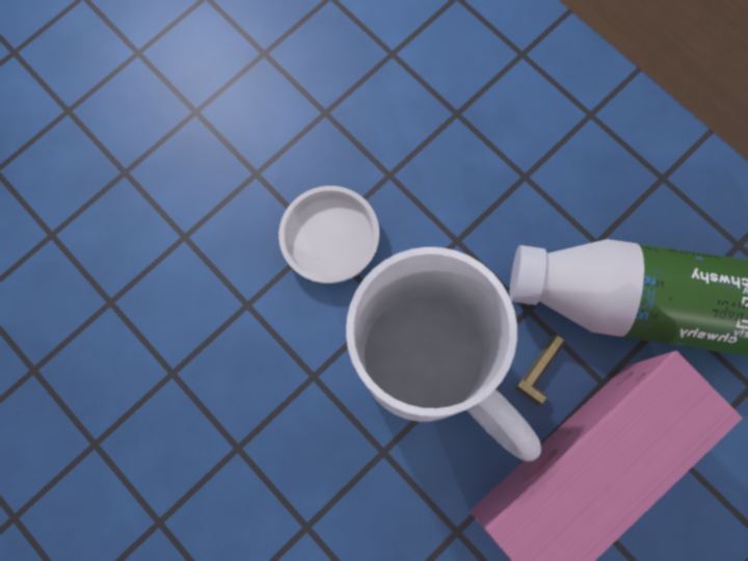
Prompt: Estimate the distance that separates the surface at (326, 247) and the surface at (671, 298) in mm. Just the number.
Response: 184

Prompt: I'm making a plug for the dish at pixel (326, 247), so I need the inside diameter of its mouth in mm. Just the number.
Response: 51

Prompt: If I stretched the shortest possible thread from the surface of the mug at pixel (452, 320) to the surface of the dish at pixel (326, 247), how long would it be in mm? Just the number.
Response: 22

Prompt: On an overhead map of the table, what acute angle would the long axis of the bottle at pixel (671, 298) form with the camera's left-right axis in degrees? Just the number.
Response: 9

